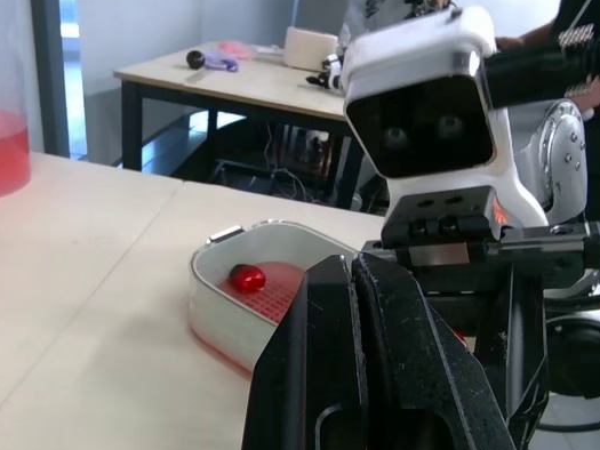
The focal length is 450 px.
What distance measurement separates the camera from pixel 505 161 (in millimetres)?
152

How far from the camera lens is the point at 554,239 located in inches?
5.26

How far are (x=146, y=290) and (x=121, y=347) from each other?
7.9cm

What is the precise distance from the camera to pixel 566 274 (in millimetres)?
134

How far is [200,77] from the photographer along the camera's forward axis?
135.4cm

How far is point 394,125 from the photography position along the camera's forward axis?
0.473 ft

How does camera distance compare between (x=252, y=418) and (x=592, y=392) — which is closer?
(x=252, y=418)

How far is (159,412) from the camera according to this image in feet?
1.055

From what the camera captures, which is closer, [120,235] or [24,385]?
[24,385]

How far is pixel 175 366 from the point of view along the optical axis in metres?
0.362

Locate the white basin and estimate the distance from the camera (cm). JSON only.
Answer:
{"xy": [221, 305], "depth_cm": 34.4}

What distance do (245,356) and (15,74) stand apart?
470 millimetres

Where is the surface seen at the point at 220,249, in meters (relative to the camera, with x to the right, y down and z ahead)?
(-0.073, 0.023, 0.412)

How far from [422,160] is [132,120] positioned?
1293 mm

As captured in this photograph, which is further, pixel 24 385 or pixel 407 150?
pixel 24 385

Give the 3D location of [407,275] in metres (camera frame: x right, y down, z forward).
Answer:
(0.019, 0.009, 0.079)

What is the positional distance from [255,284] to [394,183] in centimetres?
27.4

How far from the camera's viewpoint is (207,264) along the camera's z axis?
39.9cm
